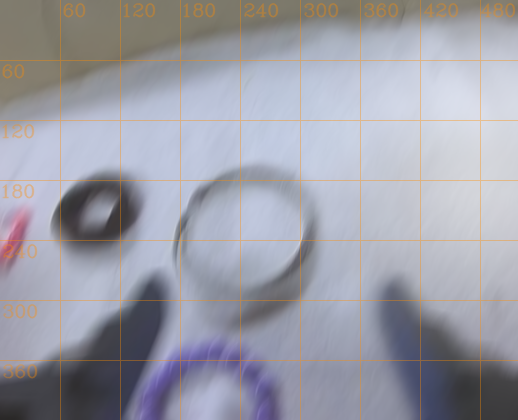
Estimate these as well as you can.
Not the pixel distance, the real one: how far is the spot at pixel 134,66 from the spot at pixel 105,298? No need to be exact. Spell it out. seven inches
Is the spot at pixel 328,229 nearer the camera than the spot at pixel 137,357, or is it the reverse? the spot at pixel 137,357
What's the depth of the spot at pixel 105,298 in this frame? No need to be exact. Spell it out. seven inches
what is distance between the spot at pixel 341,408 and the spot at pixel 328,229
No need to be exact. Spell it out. three inches
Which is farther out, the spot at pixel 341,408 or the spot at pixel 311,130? the spot at pixel 311,130
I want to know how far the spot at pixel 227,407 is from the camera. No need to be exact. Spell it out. five inches
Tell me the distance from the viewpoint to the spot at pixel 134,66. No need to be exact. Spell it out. eleven inches
